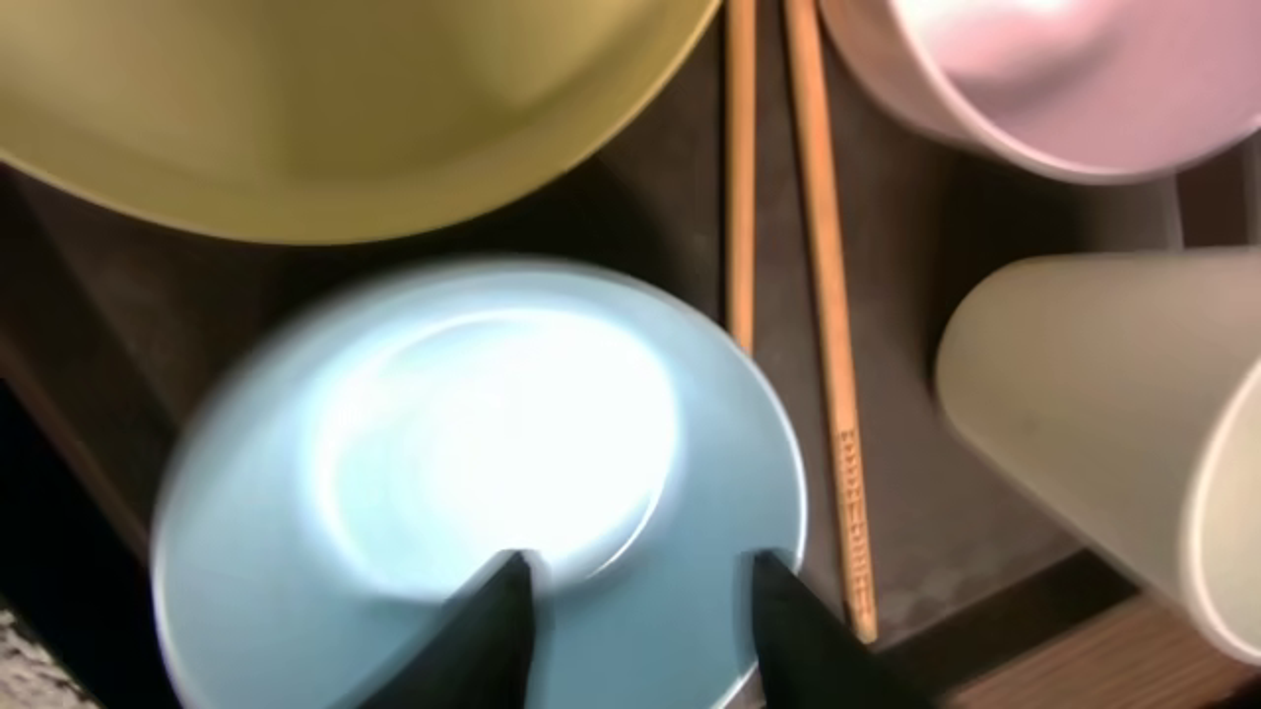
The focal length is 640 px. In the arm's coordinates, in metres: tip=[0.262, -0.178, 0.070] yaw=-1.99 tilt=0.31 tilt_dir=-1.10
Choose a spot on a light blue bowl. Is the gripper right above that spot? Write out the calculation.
Light blue bowl: at (505, 404)
Where the gripper would land: (574, 425)
Error right in the image ≈ -0.017 m
Error up in the image ≈ 0.007 m
Image right, in the arm's axes = (cos(yaw), sin(yaw)) = (cos(-1.99), sin(-1.99)) = (-0.407, -0.913)
Image up, in the arm's axes = (-sin(yaw), cos(yaw)) = (0.913, -0.407)
Move = error right × image right + error up × image up = -0.017 × (-0.407, -0.913) + 0.007 × (0.913, -0.407) = (0.013, 0.013) m
Target = tip + move = (0.262, -0.178) + (0.013, 0.013) = (0.275, -0.165) m
Length of the move = √(0.013² + 0.013²) = 0.018 m
Lined up (within 0.02 m)? 0.018 < 0.02, so yes
